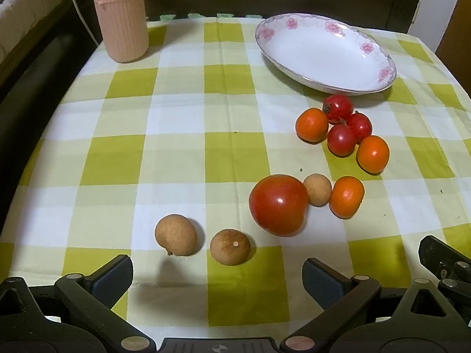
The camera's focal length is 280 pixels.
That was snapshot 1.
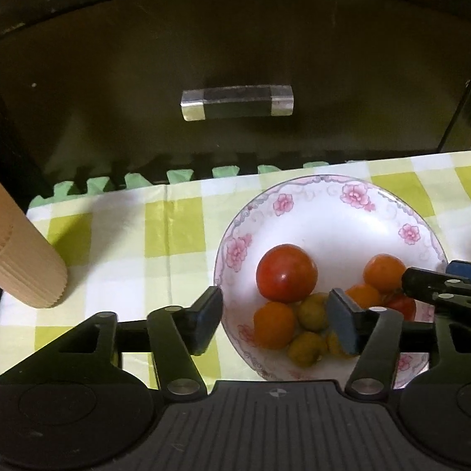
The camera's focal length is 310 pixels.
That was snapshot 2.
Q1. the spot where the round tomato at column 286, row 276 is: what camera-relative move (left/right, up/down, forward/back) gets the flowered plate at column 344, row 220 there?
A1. Left: 5.3 centimeters, then down: 3.7 centimeters, then back: 6.4 centimeters

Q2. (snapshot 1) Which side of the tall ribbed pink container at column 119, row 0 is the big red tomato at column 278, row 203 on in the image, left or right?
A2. Right

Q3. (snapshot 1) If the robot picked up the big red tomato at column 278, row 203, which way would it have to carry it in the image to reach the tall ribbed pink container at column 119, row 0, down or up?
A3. Up

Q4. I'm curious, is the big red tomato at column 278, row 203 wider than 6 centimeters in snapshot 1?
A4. No

